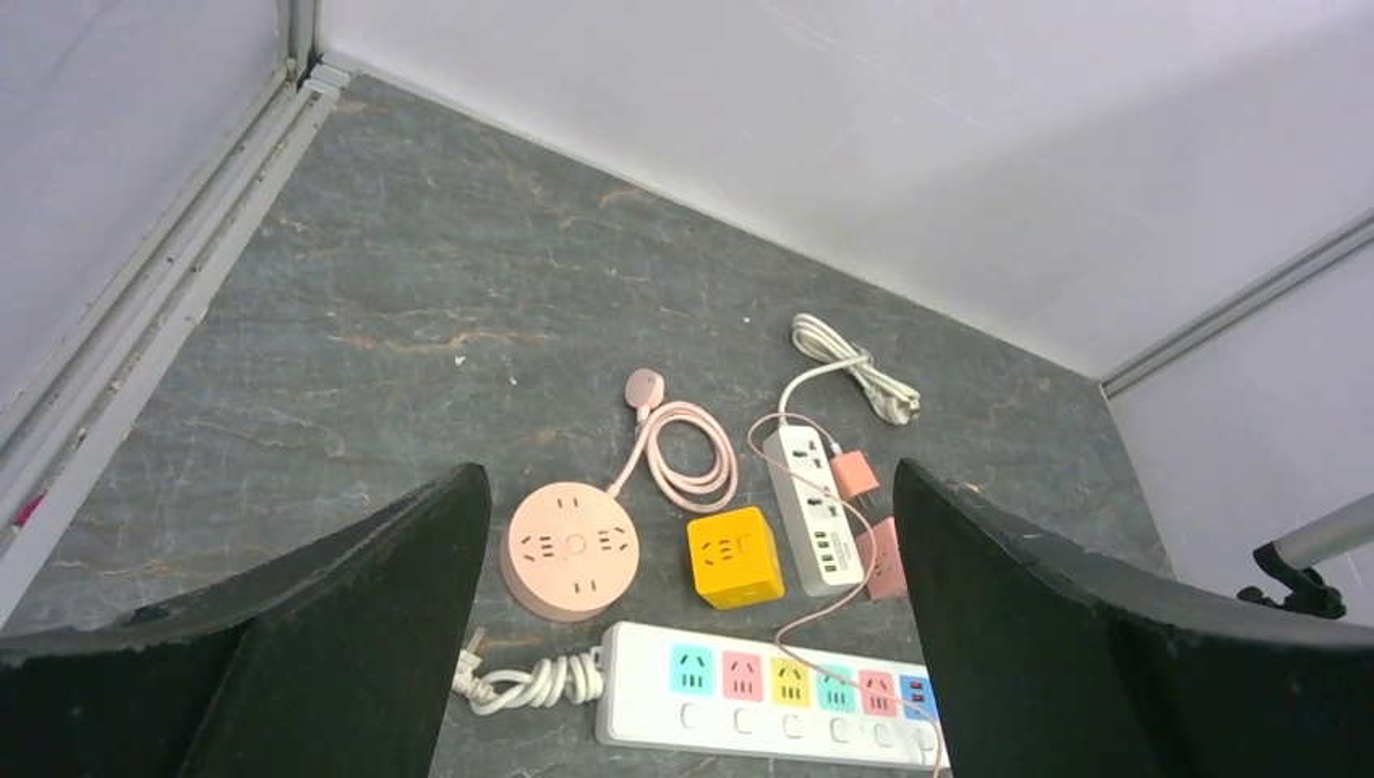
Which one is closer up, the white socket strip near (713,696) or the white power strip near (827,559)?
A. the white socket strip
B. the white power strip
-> A.
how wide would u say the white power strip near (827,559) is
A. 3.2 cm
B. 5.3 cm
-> B.
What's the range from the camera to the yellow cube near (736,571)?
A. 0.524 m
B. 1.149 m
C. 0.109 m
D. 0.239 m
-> A.
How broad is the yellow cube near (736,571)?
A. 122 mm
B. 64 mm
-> B.
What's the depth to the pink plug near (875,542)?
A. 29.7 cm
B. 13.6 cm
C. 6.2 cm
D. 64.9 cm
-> D.
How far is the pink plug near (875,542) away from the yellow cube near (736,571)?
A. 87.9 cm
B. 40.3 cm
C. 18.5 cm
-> C.
